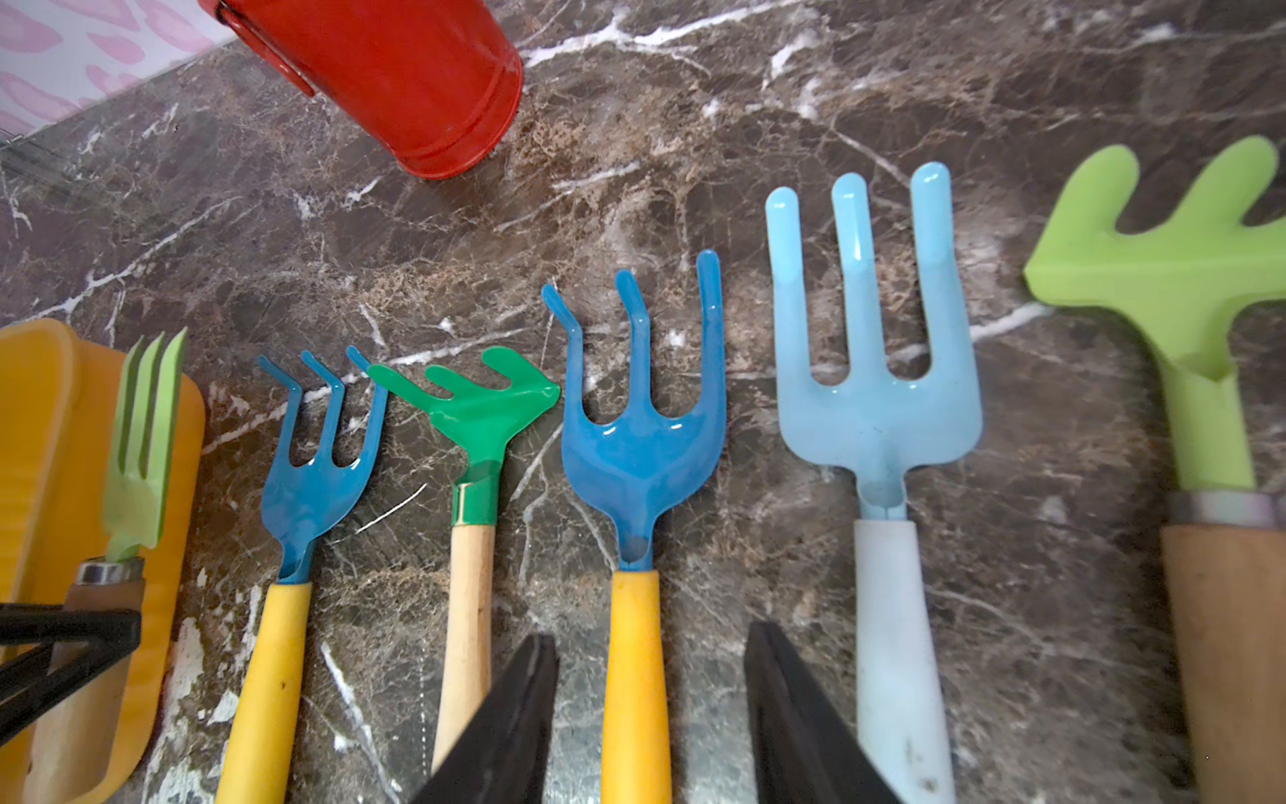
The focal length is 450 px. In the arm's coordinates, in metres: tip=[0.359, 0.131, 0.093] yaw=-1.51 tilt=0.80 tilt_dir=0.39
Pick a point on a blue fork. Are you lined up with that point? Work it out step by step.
Blue fork: at (637, 447)
Where the gripper would land if it went straight down: (721, 611)
Offset right in the picture: about -0.029 m
Offset up in the picture: about 0.057 m
Picture right, in the arm's axes = (cos(yaw), sin(yaw)) = (cos(-1.51), sin(-1.51)) = (0.061, -0.998)
Picture up, in the arm's axes = (-sin(yaw), cos(yaw)) = (0.998, 0.061)
Move = offset right * picture right + offset up * picture up = -0.029 * (0.061, -0.998) + 0.057 * (0.998, 0.061) = (0.055, 0.032) m
Target = tip + move = (0.359, 0.131) + (0.055, 0.032) = (0.414, 0.163) m
Length of the move = sqrt(0.055^2 + 0.032^2) = 0.064 m
Lined up (within 0.02 m)? 0.064 >= 0.02, so no
